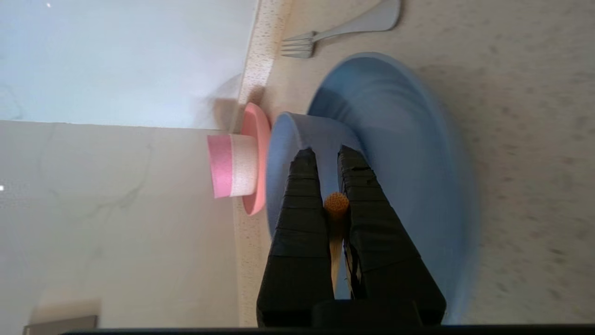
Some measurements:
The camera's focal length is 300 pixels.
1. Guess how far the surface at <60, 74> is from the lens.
~49.4 cm
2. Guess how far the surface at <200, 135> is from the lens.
~70.5 cm
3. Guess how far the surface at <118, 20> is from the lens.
~40.6 cm
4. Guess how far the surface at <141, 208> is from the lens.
~62.4 cm
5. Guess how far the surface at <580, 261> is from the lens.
~9.8 cm
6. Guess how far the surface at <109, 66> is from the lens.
~48.9 cm
